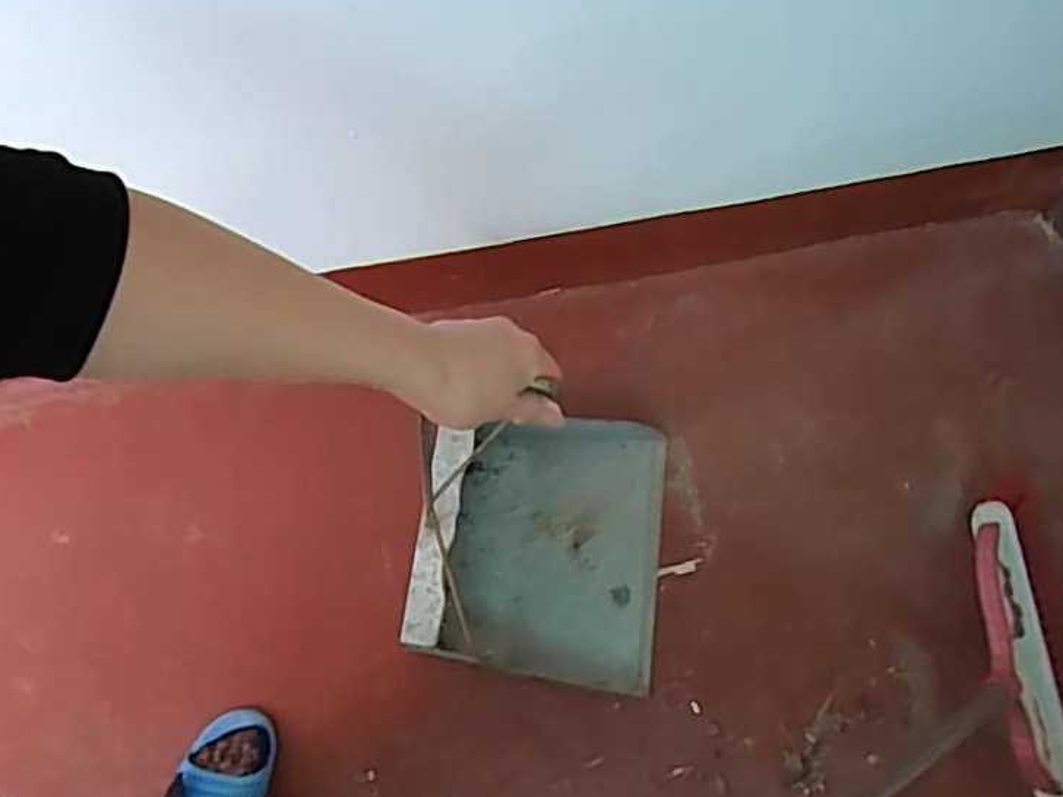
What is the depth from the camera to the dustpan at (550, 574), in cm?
97.2
